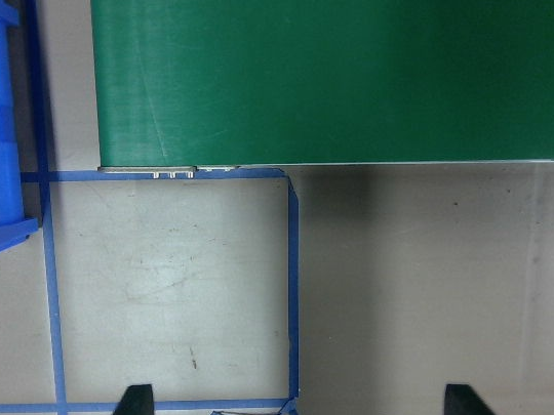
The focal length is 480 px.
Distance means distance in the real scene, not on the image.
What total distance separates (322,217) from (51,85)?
0.28m

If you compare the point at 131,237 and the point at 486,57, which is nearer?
the point at 486,57

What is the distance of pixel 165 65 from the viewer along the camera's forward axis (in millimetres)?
376

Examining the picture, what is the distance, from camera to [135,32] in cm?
37.2

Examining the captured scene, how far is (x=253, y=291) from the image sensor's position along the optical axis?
474mm

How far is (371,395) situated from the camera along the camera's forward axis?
1.615ft

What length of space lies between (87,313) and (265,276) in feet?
0.59

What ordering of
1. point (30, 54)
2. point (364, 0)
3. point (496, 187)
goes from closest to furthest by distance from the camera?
1. point (364, 0)
2. point (30, 54)
3. point (496, 187)

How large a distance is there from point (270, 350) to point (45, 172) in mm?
282

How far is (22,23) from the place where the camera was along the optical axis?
0.43 m

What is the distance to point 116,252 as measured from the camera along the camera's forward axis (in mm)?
463

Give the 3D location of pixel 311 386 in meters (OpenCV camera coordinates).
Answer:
(0.036, 0.186, 0.488)

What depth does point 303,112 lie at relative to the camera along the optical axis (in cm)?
38.4

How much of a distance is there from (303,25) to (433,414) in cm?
40.7

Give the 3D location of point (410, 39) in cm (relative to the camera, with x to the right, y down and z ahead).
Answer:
(10.6, -13.3, 38.3)

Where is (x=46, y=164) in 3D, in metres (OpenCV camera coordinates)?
(-0.220, -0.041, 0.450)

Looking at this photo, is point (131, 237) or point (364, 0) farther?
point (131, 237)

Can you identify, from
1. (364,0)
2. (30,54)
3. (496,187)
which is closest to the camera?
(364,0)

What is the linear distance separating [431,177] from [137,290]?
310mm

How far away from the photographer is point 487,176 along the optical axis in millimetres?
471

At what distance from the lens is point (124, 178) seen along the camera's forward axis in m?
0.46

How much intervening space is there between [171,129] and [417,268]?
0.900 ft
